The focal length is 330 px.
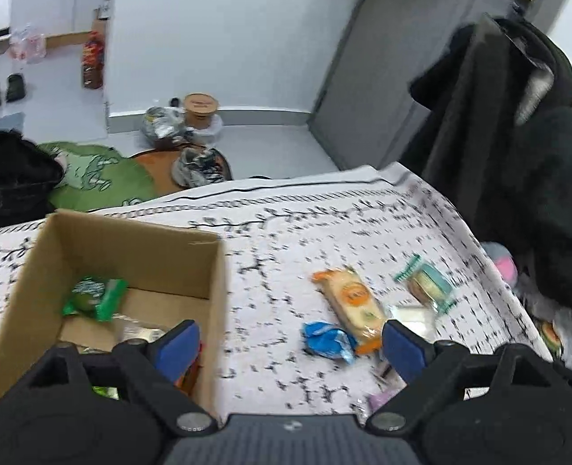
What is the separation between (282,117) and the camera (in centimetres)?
147.2

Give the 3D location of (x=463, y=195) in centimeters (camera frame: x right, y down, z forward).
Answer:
(25.9, -5.6, 43.4)

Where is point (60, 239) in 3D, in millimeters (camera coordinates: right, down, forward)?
(-195, 4, 238)

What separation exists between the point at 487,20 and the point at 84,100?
5.010ft

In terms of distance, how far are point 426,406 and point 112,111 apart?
1387 mm

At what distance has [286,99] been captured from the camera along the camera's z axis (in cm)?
142.1

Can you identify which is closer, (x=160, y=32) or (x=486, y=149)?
(x=486, y=149)

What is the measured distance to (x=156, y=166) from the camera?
1067 millimetres

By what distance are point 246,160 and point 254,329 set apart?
1035 mm

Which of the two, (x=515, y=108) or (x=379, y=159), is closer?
(x=515, y=108)

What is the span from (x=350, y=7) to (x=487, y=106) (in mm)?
1078

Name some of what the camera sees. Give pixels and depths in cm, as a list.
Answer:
- open cardboard box (126, 256): 25.9 cm
- green packet (92, 298): 24.7 cm
- patterned tablecloth (277, 233): 39.2 cm

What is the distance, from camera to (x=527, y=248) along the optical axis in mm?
416

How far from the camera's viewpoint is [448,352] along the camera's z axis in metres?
0.085

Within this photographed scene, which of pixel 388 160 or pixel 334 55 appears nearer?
pixel 388 160

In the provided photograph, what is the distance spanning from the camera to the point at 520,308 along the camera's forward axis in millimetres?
344

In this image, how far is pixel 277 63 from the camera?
125.5 cm

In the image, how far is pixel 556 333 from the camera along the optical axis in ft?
1.338
